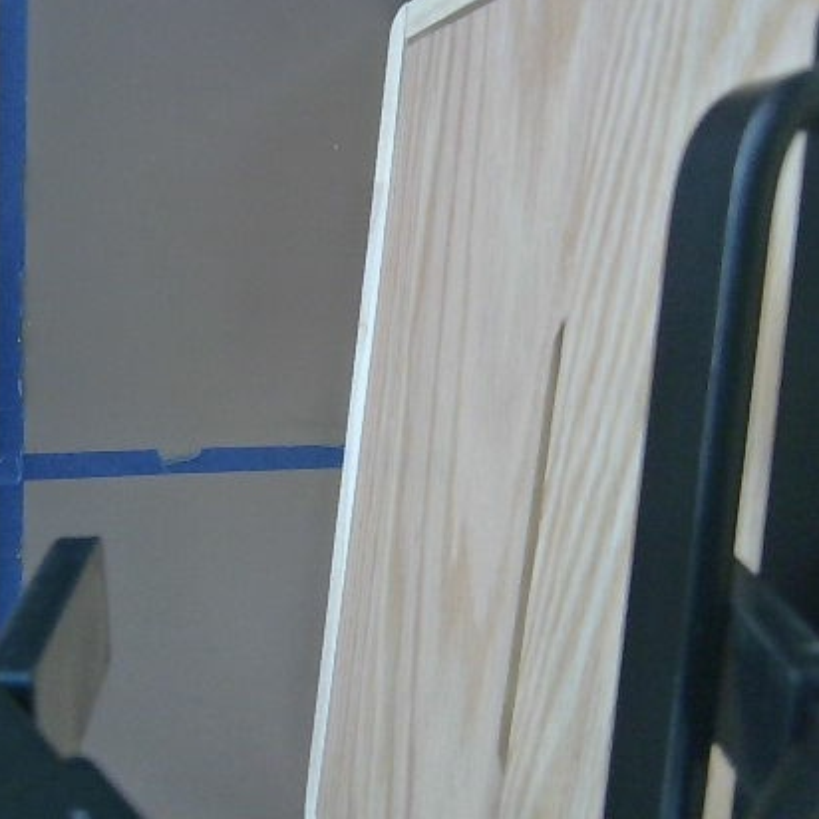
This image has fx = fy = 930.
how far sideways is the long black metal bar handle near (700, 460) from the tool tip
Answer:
Estimate: 0.040 m to the right.
